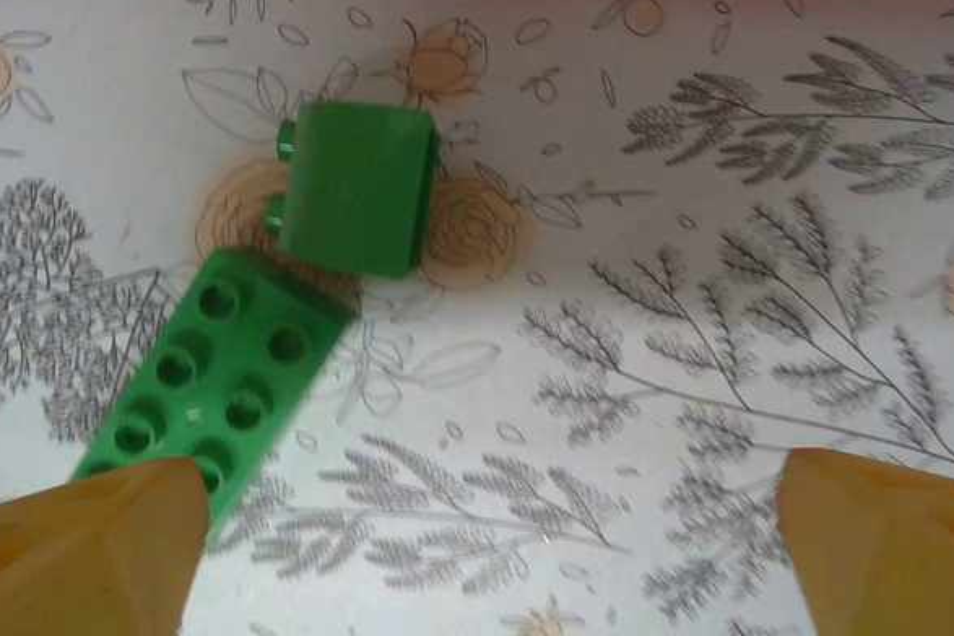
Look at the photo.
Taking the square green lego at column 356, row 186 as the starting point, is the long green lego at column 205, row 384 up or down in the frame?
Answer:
down
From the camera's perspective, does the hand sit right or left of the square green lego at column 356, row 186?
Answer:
right
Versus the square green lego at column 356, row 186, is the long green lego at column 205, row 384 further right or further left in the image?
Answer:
left
